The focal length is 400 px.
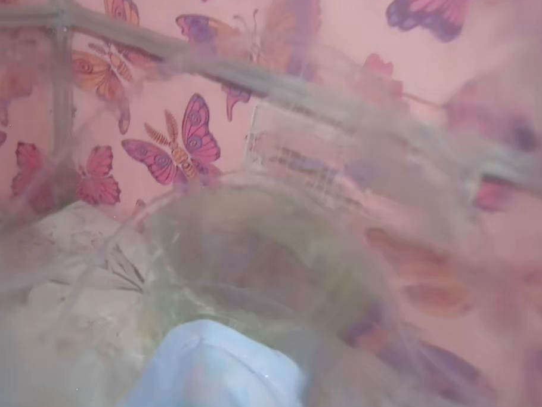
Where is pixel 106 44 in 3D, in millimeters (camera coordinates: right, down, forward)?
(-327, -289, 783)

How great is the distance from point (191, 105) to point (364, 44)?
317mm

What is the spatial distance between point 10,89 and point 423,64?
72.5 cm

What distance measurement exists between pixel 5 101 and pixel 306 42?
57.4 centimetres

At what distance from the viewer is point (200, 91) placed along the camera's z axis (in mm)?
743

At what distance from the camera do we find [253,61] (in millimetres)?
685

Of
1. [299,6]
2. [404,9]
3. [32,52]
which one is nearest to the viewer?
[404,9]

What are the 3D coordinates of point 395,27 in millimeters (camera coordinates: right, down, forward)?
(163, -221, 599)

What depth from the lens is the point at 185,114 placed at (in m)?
0.772

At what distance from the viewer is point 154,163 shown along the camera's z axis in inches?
32.88

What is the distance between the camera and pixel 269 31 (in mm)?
662

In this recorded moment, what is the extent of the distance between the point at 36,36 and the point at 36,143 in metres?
0.203

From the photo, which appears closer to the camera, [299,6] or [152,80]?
[299,6]

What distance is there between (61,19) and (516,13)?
2.465 ft

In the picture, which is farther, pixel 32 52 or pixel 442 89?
pixel 32 52

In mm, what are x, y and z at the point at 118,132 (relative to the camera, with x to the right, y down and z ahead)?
(-330, -142, 844)

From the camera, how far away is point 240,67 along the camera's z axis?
0.693m

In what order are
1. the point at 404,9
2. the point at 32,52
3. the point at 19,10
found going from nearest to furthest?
1. the point at 404,9
2. the point at 19,10
3. the point at 32,52

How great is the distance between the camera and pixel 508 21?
0.554 m

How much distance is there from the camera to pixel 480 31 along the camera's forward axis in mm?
567

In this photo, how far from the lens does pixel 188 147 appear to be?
792mm

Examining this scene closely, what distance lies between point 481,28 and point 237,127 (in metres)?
0.373

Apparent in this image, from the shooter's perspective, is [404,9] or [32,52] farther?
[32,52]
